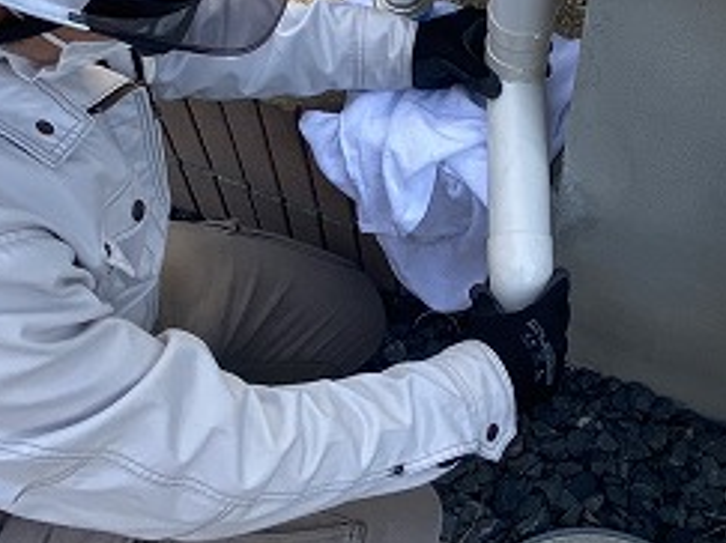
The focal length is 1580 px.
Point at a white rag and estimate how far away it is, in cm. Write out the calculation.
Location: (425, 171)
Opposite edges: (404, 284), (452, 7)
Size in pixels = √((452 − 404)² + (284 − 7)²) = 281 px
True size ≈ 27.1 cm
Depth = focal length × true size ÷ size in pixels = 1580 × 27.1 ÷ 281 = 152.4 cm
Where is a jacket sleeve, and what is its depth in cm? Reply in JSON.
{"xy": [112, 401], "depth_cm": 109.9}
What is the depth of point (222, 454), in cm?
115.0
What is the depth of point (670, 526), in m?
1.64
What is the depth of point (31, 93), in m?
1.14
